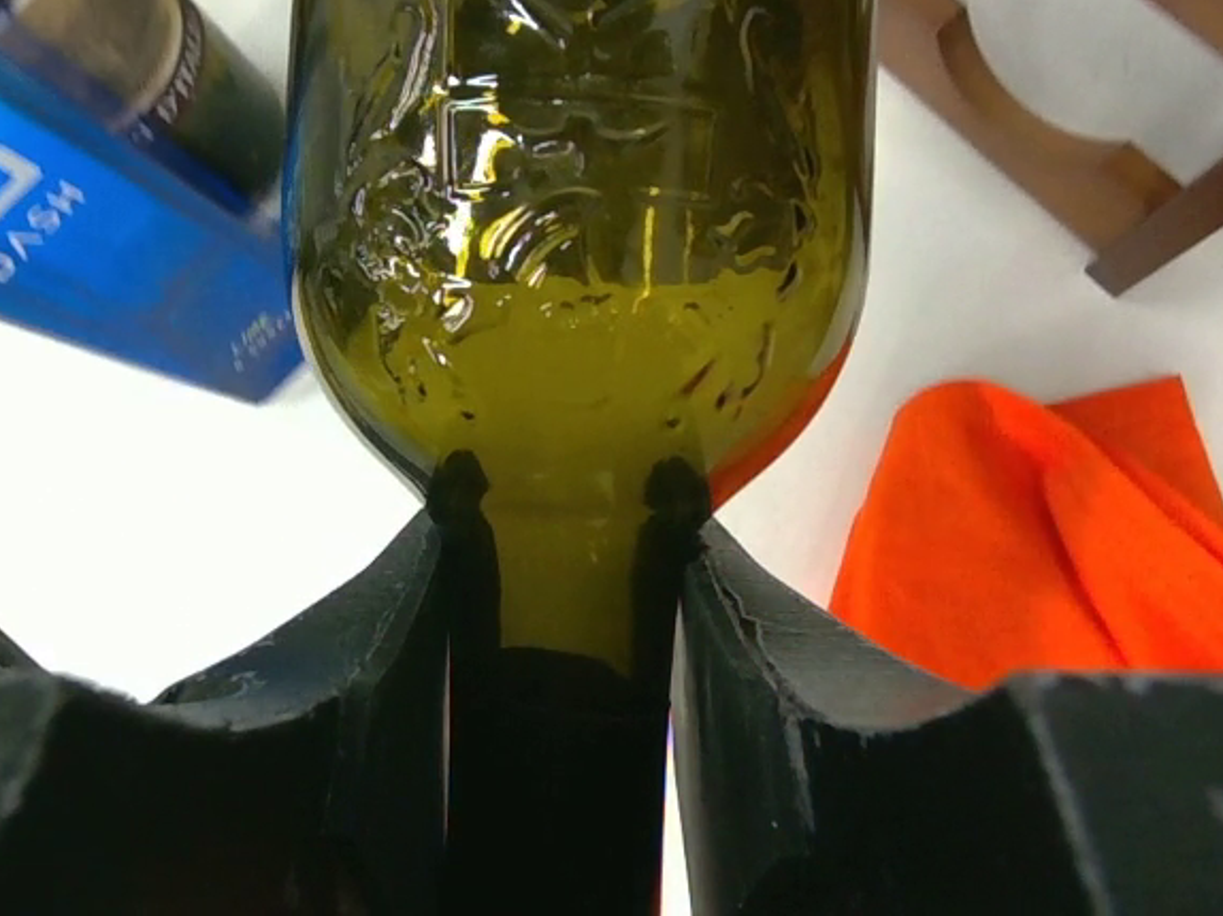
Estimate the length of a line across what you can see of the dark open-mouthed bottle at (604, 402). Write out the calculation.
Real size ≈ 5.4 cm
Opposite edges: (335, 397), (812, 407)
Size in pixels = sqrt((812 - 335)^2 + (407 - 397)^2) = 477 px
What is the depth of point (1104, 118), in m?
0.34
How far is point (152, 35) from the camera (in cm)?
29.0
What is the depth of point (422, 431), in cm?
10.1
